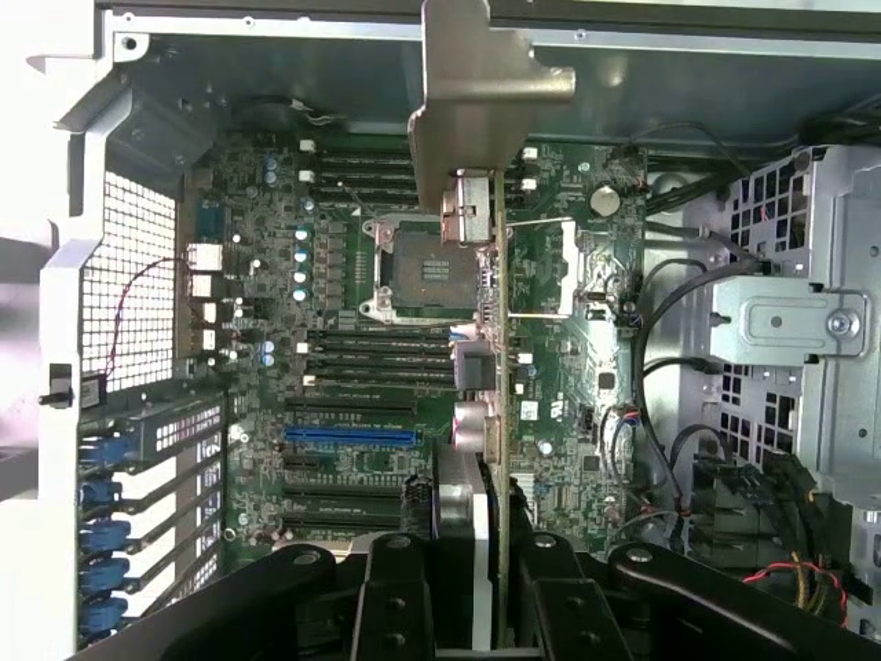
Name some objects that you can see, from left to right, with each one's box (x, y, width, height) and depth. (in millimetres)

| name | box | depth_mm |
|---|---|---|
| green motherboard | [189, 132, 457, 439] | 373 |
| black cable | [633, 260, 131, 243] | 303 |
| black cable | [644, 357, 77, 20] | 382 |
| black cable | [644, 222, 108, 37] | 382 |
| black cable | [669, 423, 65, 47] | 356 |

